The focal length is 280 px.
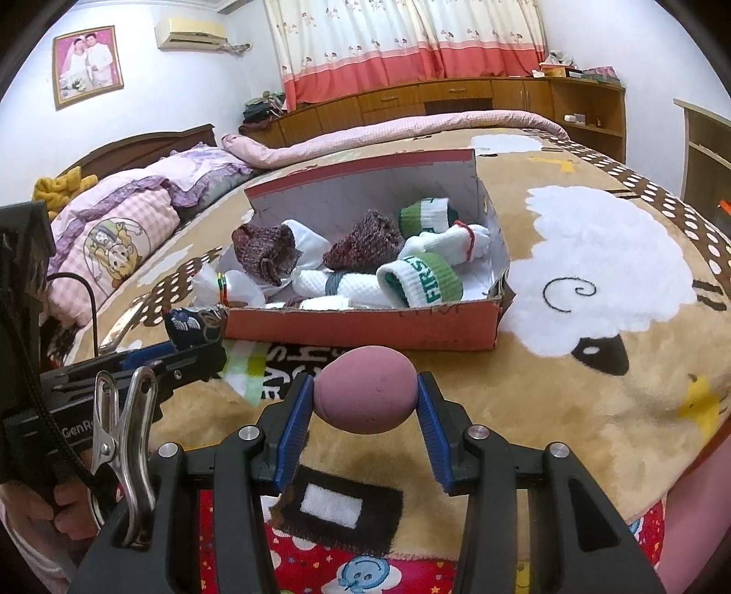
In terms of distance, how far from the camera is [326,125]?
2091 millimetres

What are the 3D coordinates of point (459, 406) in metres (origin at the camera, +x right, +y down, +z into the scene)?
(0.033, 0.035, 0.090)

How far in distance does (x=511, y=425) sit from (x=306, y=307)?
0.570 ft

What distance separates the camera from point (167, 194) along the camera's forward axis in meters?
0.815

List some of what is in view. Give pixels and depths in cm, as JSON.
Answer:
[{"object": "box", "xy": [366, 327], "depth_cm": 19.1}, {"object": "pink foam egg", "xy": [368, 395], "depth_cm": 10.3}, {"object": "pouch", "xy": [197, 322], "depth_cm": 14.9}]

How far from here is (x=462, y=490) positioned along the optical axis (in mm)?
62

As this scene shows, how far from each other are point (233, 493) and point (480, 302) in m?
0.149

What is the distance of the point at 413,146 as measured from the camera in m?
0.799

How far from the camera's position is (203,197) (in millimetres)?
961

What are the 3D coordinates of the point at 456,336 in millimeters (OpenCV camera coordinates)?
(60, 20, 181)

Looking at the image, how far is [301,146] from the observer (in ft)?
3.872

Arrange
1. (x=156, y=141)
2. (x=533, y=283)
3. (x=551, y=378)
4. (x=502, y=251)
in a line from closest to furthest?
(x=551, y=378) < (x=502, y=251) < (x=533, y=283) < (x=156, y=141)

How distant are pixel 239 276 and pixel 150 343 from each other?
9.12 inches

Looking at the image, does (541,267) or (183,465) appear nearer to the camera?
(183,465)

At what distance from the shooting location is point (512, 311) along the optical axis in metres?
0.201

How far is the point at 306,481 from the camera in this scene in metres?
0.152

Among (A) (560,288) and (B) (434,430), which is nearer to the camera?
(B) (434,430)

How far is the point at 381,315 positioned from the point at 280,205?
231mm
